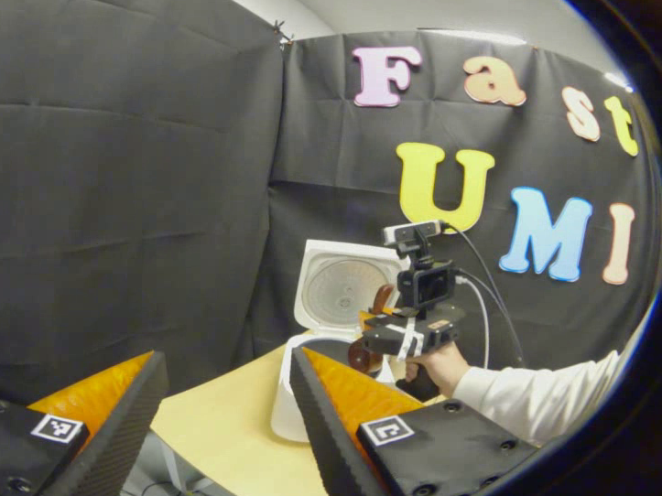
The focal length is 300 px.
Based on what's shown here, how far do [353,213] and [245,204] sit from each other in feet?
1.438

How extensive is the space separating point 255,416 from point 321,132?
3.924 ft

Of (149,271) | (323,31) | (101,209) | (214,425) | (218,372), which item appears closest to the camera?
(214,425)

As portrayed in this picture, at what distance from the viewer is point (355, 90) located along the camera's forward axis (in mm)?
1123

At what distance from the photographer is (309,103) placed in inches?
47.65

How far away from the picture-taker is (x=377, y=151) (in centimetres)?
110.3

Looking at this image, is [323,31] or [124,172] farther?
[323,31]

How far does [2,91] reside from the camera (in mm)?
234

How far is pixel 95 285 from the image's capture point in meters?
0.613

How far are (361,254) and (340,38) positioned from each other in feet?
4.192

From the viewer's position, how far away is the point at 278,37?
3.927 ft

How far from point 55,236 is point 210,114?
2.357ft

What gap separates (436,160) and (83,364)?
1426 millimetres

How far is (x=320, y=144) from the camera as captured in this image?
119.3 cm

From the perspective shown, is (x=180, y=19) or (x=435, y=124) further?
(x=435, y=124)

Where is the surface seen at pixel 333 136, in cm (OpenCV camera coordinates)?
(3.7, -52.6, 116.7)

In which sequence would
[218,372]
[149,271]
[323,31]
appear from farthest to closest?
[323,31] → [218,372] → [149,271]

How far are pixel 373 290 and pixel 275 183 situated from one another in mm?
797

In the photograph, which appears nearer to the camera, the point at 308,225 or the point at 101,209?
the point at 101,209

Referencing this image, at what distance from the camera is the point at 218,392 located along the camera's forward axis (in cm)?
62.3

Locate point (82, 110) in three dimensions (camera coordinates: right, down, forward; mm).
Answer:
(-598, -410, 462)

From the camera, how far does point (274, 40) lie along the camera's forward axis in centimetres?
116.5

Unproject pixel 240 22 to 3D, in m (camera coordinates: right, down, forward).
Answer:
(-0.295, -1.174, 0.921)
